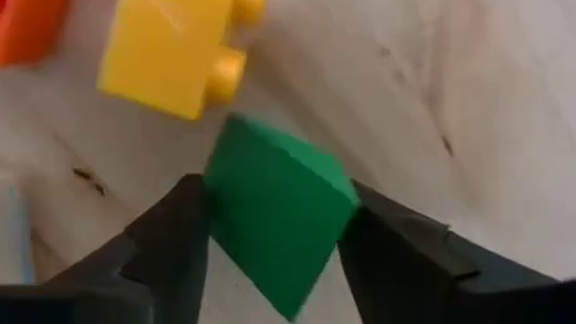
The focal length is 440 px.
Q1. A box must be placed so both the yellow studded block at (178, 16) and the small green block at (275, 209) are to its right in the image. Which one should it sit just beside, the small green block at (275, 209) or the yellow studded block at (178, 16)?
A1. the yellow studded block

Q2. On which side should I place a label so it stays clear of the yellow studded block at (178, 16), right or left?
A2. right

